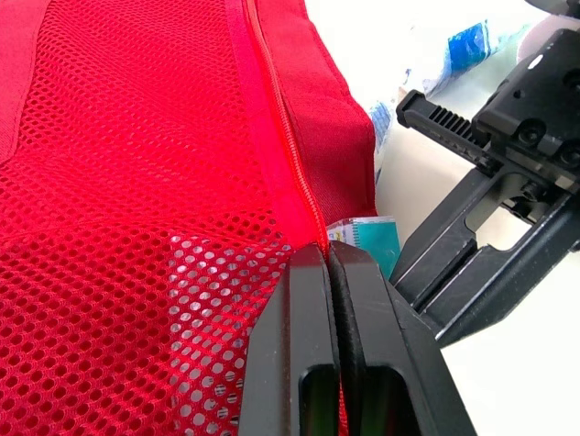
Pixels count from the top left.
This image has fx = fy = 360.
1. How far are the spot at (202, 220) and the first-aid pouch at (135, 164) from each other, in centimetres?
4.0 centimetres
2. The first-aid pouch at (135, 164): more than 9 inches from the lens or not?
No
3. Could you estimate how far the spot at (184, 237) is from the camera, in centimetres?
11.7 centimetres
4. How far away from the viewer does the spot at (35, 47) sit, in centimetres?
17.7 centimetres
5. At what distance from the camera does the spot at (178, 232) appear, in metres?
0.118 metres
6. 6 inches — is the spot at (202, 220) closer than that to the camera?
Yes
